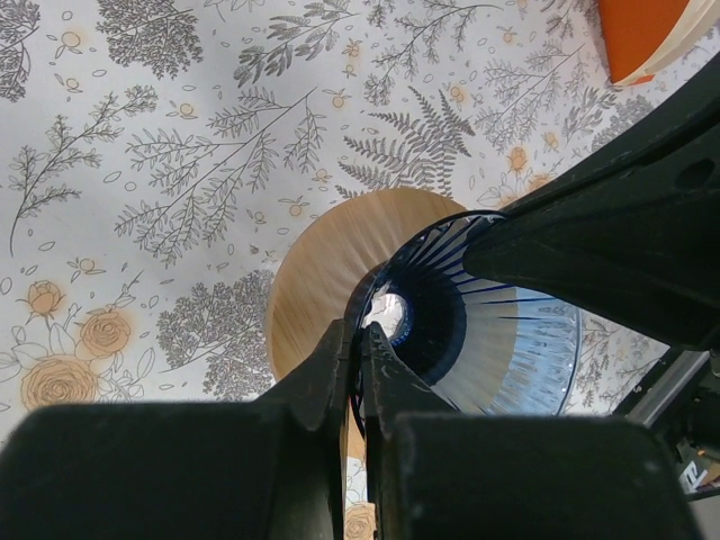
What depth would a depth sensor at the camera report for pixel (690, 306)? Report lengths in centimeters. Use a full sentence.
=> Pixel (690, 306) has a depth from the camera of 13.2 centimeters.
Give the depth of pixel (257, 37) relative to the camera. Report lengths in centimeters. Use a full sentence.
=> Seen from the camera, pixel (257, 37) lies at a depth of 30.2 centimeters.
Looking at this photo, what's the depth of pixel (413, 297)? Report lengths in centimeters. Use a full sentence.
=> The distance between the lens and pixel (413, 297) is 19.7 centimeters.
From this vantage point, how far off is pixel (624, 99)? Report lengths in centimeters. Use a full sentence.
=> The distance between the lens and pixel (624, 99) is 44.4 centimeters.
What's the camera depth reading for pixel (524, 37)? Report lengths in centimeters. Use a full sentence.
=> From where the picture was taken, pixel (524, 37) is about 39.2 centimeters away.
